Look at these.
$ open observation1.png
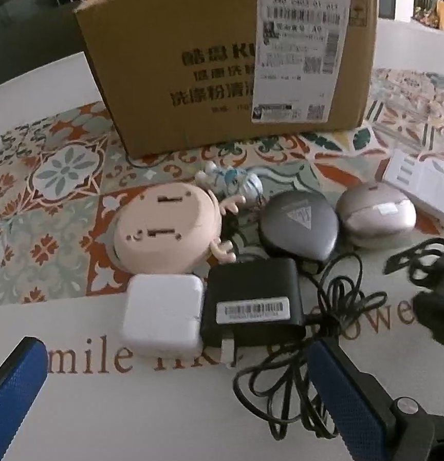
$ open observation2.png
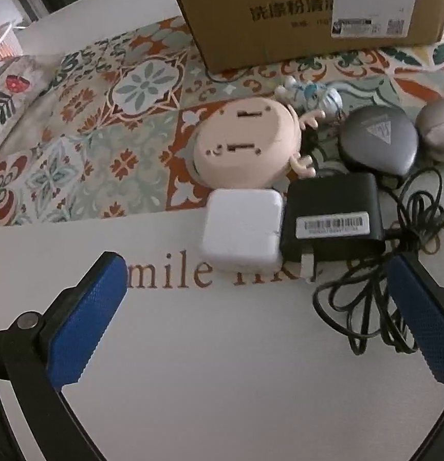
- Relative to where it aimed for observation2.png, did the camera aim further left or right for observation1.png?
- Right.
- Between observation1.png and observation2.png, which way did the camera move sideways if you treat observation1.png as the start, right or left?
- Left.
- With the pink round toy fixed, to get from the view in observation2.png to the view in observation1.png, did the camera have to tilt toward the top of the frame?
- Yes.
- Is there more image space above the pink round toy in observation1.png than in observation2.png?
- Yes.
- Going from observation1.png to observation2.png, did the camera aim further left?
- Yes.
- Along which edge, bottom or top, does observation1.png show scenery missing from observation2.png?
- Top.
